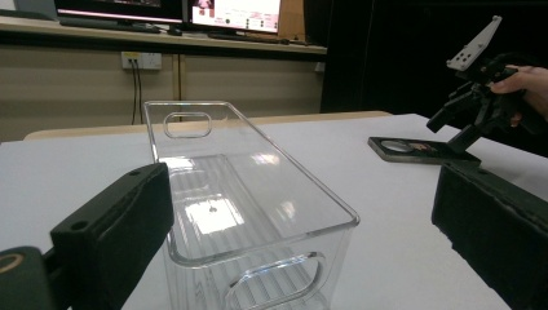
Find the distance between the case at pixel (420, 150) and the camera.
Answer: 45 cm
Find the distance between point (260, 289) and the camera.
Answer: 19 cm
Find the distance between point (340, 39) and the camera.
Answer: 148 cm
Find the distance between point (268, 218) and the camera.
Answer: 26 cm
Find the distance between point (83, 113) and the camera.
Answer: 129 cm
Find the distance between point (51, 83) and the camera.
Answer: 118 cm
